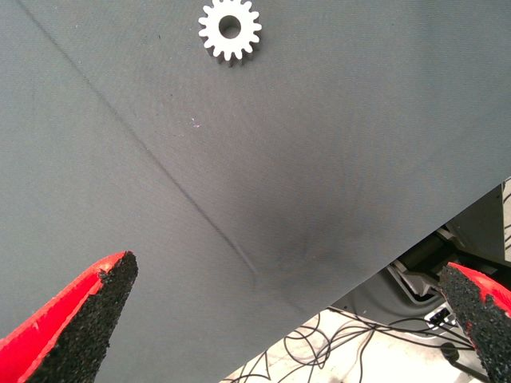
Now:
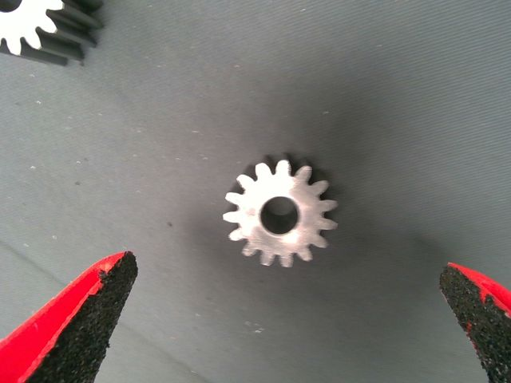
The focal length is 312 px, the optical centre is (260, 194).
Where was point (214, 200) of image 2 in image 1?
[191, 27]
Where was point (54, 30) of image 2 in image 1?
out of view
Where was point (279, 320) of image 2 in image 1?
[214, 120]
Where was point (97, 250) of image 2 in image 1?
[105, 43]
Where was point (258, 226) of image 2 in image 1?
[215, 31]
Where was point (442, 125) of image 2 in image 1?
[329, 15]
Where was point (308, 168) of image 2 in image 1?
[250, 4]
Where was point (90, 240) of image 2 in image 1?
[103, 35]
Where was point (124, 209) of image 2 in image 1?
[132, 18]
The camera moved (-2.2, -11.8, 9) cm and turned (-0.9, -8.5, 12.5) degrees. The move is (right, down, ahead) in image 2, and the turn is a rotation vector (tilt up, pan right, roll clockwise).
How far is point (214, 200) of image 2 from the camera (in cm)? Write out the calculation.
Same point in image 1: (191, 27)
Lens distortion: small
Corrected for the turn = (191, 27) rotated by (0.9, 8.5, -12.5) degrees = (204, 39)
Parallax in y = 39 - 200 = -161 px
Pixels from centre = 39 - 194 = -155 px
Depth = (focal length * move down - pixels from centre * move ahead) / parallax = (312 * (-11.8) - (-155) * 9) / (-161) = (-3681.6 - (-1395)) / (-161) = -2286.6 / (-161) = 14.2 cm
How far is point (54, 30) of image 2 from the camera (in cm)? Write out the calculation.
Same point in image 1: out of view, so can't triangulate
Depth ≈ 10.3 cm
